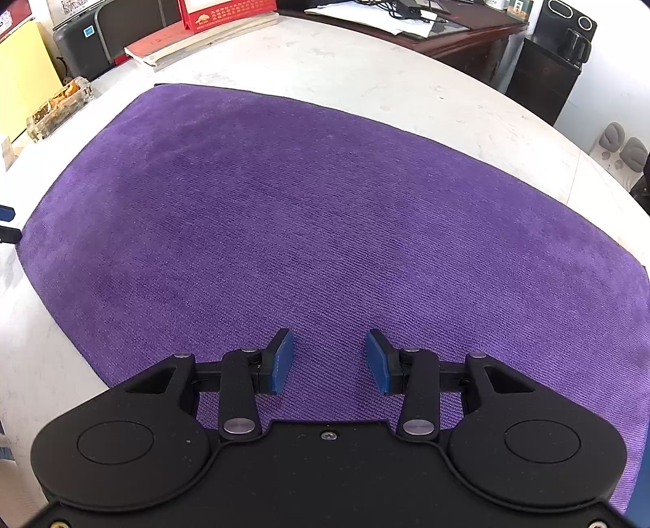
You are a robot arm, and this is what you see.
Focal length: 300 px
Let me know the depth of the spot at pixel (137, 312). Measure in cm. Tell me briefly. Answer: The camera is separated from the spot at pixel (137, 312) by 17.5 cm.
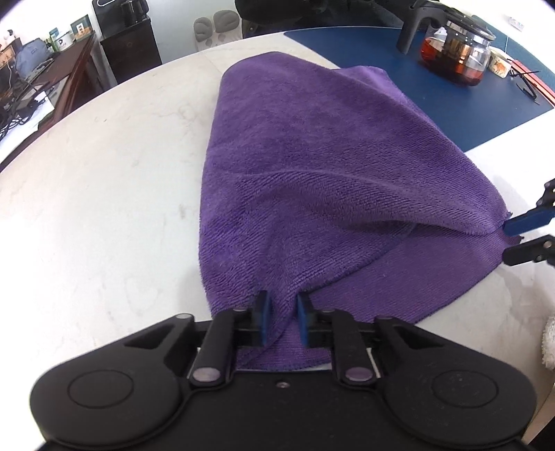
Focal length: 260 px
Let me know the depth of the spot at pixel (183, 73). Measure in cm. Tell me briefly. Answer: The camera is separated from the spot at pixel (183, 73) by 31.5 cm.
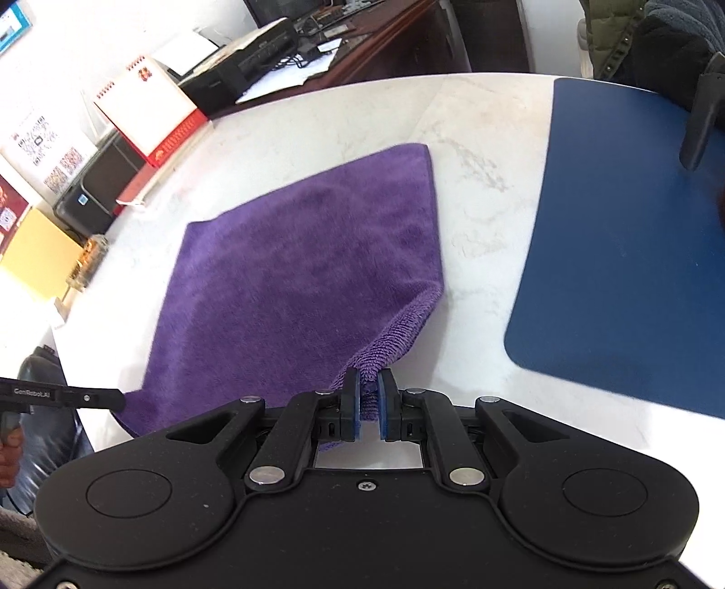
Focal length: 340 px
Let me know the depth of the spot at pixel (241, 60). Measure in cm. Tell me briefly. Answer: The camera is separated from the spot at pixel (241, 60) by 75.9 cm.
